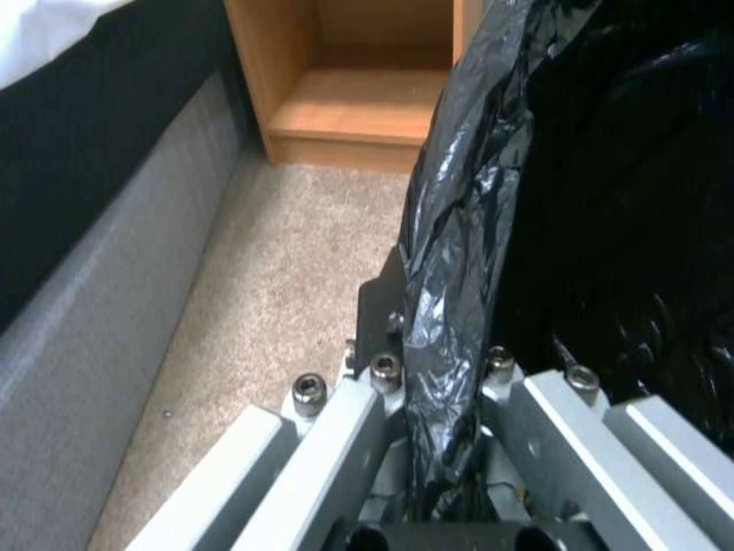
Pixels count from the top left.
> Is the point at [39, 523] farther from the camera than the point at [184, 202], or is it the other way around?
the point at [184, 202]
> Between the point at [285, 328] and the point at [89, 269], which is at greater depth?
the point at [285, 328]
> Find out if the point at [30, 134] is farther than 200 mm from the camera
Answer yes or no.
yes
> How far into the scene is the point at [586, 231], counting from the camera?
190 mm
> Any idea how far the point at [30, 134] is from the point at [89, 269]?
110 mm
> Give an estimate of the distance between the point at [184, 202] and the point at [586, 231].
566 mm
